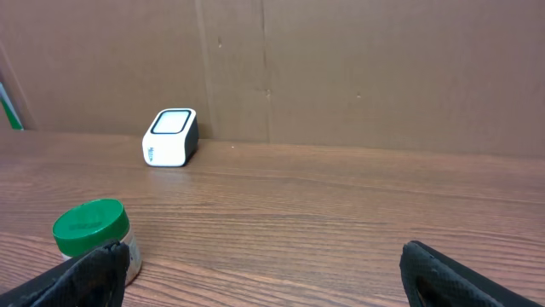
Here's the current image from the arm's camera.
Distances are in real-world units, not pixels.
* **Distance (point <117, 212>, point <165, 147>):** 27.2 cm
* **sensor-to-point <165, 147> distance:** 54.8 cm
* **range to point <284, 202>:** 43.9 cm
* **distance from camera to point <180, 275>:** 31.8 cm
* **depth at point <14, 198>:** 48.2 cm
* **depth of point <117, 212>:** 29.0 cm
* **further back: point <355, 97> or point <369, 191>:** point <355, 97>
